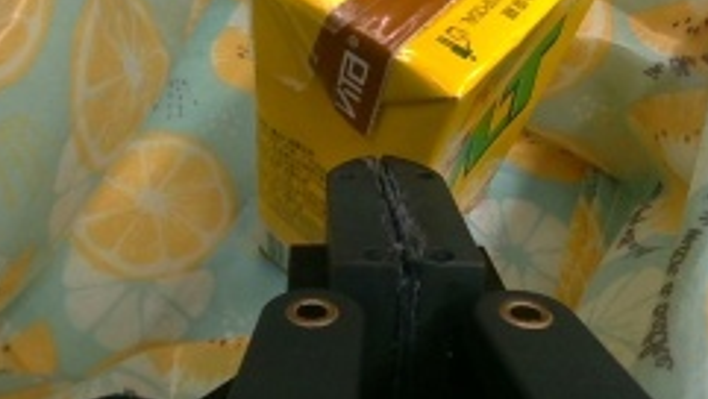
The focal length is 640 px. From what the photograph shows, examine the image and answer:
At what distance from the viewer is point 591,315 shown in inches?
6.16

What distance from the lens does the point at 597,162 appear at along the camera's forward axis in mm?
206

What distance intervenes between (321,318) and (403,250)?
0.015 meters

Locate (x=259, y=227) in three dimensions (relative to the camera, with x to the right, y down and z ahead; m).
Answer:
(-0.028, 0.008, 0.191)

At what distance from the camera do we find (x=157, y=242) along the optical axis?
0.606 feet

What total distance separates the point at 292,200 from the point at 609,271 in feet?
0.281

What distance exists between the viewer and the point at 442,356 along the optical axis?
80 millimetres

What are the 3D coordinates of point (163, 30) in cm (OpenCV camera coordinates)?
(-5.0, -4.4, 16.1)

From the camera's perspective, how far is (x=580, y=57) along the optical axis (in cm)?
17.5

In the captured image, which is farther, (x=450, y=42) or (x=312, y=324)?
(x=450, y=42)

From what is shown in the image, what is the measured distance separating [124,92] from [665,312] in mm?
117

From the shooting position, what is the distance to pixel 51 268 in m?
0.177

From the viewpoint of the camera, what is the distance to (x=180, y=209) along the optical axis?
0.190 metres

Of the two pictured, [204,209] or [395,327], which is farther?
[204,209]

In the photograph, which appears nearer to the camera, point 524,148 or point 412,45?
point 412,45

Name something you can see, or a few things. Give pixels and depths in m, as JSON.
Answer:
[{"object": "carton", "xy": [436, 10], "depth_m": 0.096}]

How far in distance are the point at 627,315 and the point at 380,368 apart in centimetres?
8.1

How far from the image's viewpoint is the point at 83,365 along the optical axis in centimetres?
16.9
